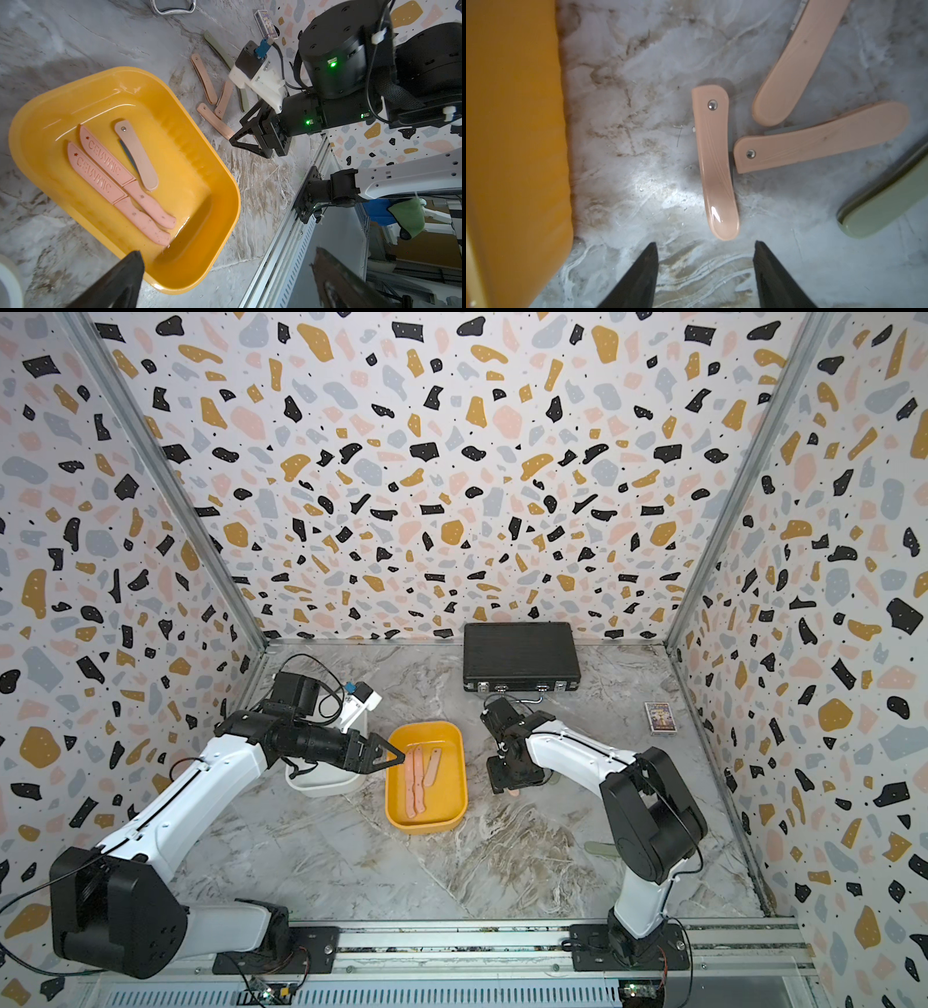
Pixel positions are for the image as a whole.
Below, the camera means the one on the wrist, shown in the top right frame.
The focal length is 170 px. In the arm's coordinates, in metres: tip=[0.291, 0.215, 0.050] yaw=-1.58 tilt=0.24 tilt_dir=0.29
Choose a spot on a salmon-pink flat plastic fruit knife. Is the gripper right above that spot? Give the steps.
Salmon-pink flat plastic fruit knife: at (715, 165)
Going straight down, the gripper lands at: (711, 221)
Gap right in the image ≈ 0.004 m
Gap up in the image ≈ 0.038 m
Image right, in the arm's axes = (cos(yaw), sin(yaw)) = (cos(-1.58), sin(-1.58)) = (-0.009, -1.000)
Image up, in the arm's axes = (-sin(yaw), cos(yaw)) = (1.000, -0.009)
Move = gap right · image right + gap up · image up = 0.004 · (-0.009, -1.000) + 0.038 · (1.000, -0.009) = (0.038, -0.004) m
New position = tip + move = (0.291, 0.215) + (0.038, -0.004) = (0.329, 0.211) m
Length of the move = √(0.038² + (-0.004)²) = 0.038 m
Lined up (within 0.02 m)? 0.038 ≥ 0.02, so no
